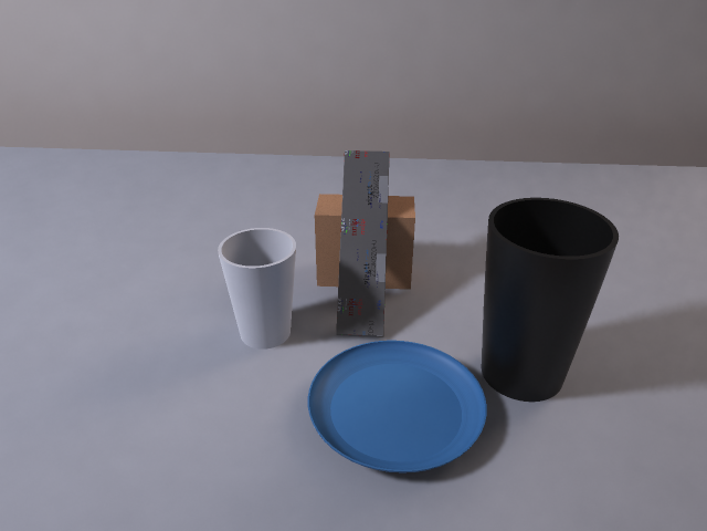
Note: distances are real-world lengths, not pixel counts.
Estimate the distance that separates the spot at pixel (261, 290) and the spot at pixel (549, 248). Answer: 0.248 m
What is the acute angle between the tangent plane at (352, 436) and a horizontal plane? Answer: 0 degrees
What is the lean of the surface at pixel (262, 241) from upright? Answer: 6 degrees
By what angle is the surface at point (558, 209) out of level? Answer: 87 degrees
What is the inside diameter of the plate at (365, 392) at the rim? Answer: 0.141 m
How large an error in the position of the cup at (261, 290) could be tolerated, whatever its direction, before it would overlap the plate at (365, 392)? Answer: 0.059 m
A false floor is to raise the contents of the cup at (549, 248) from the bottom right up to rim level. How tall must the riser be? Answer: 0.146 m
